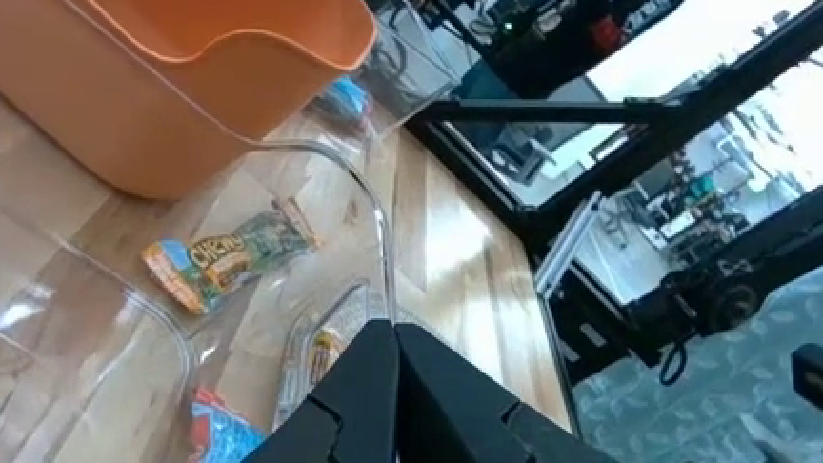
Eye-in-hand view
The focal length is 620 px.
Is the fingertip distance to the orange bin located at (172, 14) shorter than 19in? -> yep
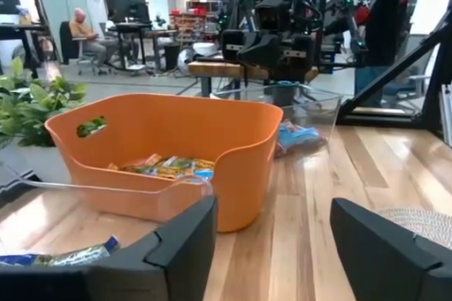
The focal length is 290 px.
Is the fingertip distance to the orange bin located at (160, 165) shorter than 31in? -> yep
